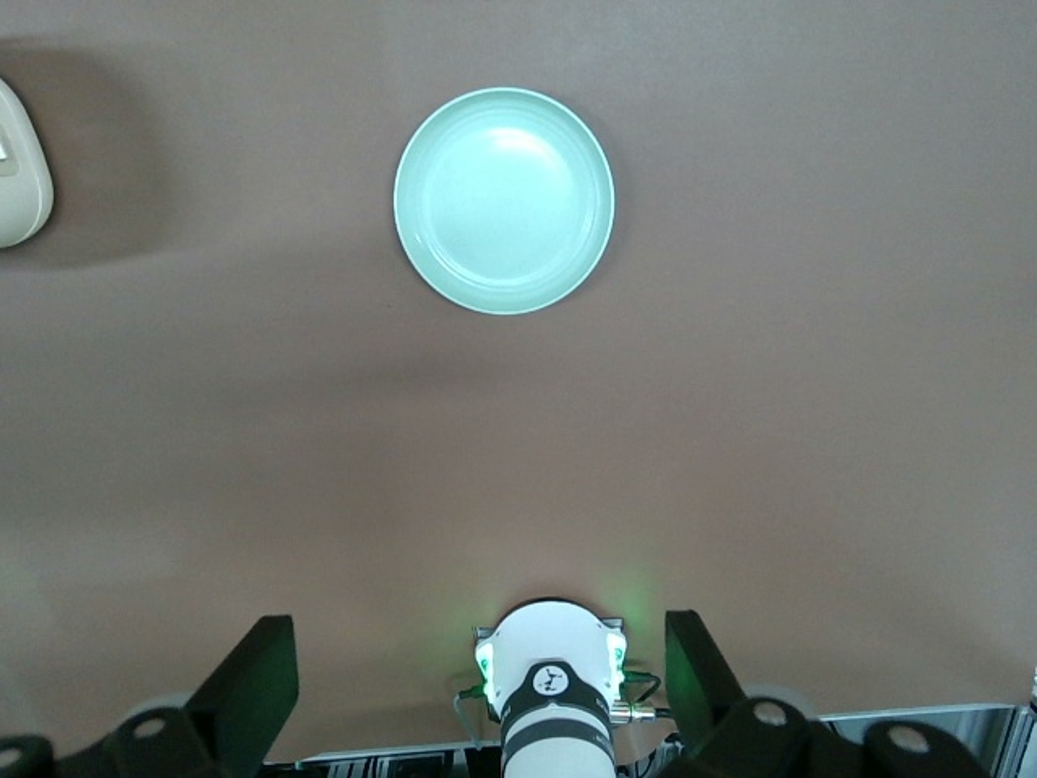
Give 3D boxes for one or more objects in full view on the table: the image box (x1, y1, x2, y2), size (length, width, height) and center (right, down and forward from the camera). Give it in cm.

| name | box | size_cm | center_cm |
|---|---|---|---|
| light turquoise plate | [394, 88, 614, 314] | [19.3, 19.3, 1.7] | [-1.3, -16.8, 57.4] |

